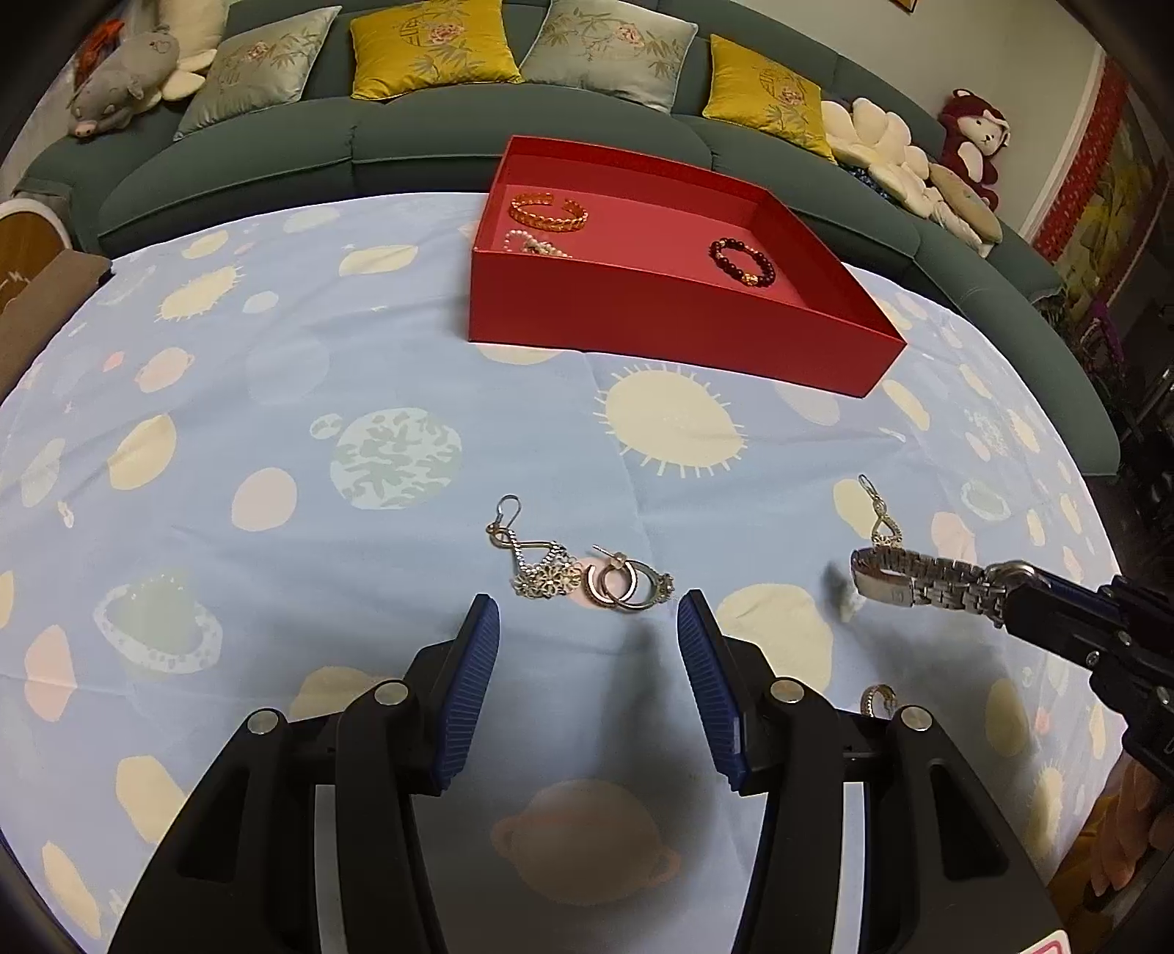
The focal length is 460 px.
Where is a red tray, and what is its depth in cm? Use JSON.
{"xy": [637, 286], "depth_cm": 18.1}
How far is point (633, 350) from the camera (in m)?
0.213
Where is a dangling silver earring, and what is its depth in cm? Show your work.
Position in the image: (556, 574)
Opposite edges: (494, 520), (564, 594)
Apparent size = sqrt((564 - 494)^2 + (594 - 520)^2) = 102 px
Actual size: about 3.5 cm
Distance = focal length * actual size / apparent size = 460 * 3.5 / 102 = 15.8 cm
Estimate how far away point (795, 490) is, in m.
0.190
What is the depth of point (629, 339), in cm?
20.7
